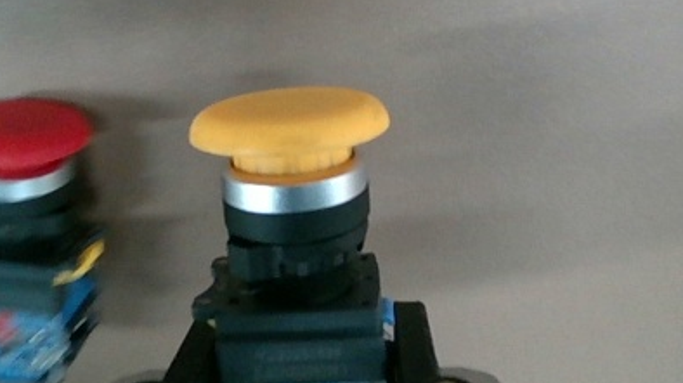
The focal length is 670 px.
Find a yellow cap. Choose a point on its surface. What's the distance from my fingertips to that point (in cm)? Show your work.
Where the fingertips would meet: pixel (311, 337), depth: about 16.4 cm
Yellow cap: pixel (288, 132), depth: about 12.9 cm
Forward = object depth - fingertip depth = 12.9 - 16.4 = -3.5 cm
Right of the fingertips: about -0.2 cm
Down from the fingertips: about -5.2 cm
Straight-line distance = sqrt(forward^2 + right^2 + down^2) = sqrt((-3.5)^2 + (-0.2)^2 + (-5.2)^2) = 6.3 cm
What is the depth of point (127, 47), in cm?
19.6
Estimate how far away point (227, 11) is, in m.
0.193
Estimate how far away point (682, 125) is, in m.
0.200
